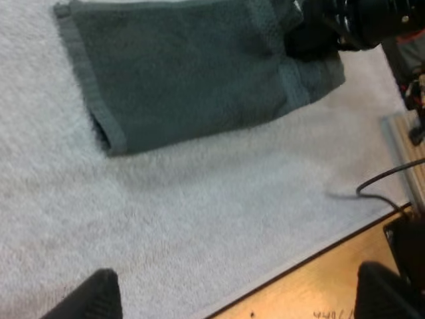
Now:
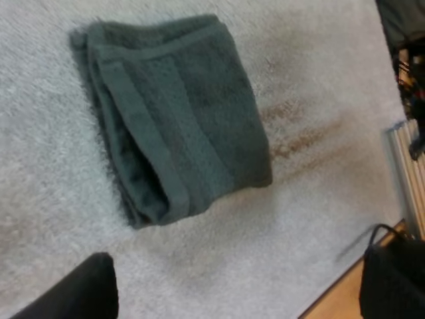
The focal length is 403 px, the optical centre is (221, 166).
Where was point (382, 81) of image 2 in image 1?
[377, 76]
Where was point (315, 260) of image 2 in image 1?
[310, 219]
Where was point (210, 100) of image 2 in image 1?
[201, 69]
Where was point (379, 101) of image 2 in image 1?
[375, 92]
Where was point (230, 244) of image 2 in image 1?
[222, 187]
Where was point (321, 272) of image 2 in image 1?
[317, 230]
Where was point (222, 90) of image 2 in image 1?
[211, 63]
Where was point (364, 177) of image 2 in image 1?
[362, 156]
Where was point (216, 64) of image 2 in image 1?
[207, 44]
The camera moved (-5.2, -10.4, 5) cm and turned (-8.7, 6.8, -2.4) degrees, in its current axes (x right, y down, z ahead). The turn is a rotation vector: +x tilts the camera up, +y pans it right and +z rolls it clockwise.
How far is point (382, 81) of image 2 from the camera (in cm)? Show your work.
Same point in image 1: (377, 76)
Lens distortion: small
Corrected for the turn = (377, 76) rotated by (8.7, -6.8, 2.4) degrees = (335, 20)
Parallax in y = 20 − 81 = -61 px
Pixels from centre = 20 − 166 = -146 px
Depth = (focal length × move down − pixels from centre × move ahead) ÷ parallax = (403 × (-10.4) − (-146) × 5) ÷ (-61) = (-4191.2 − (-730)) ÷ (-61) = -3461.2 ÷ (-61) = 56.7 cm
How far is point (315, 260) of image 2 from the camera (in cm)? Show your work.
Same point in image 1: (310, 219)
Lens distortion: small
Corrected for the turn = (310, 219) rotated by (8.7, -6.8, 2.4) degrees = (259, 160)
Parallax in y = 160 − 260 = -100 px
Pixels from centre = 160 − 166 = -6 px
Depth = (focal length × move down − pixels from centre × move ahead) ÷ parallax = (403 × (-10.4) − (-6) × 5) ÷ (-100) = (-4191.2 − (-30)) ÷ (-100) = -4161.2 ÷ (-100) = 41.6 cm
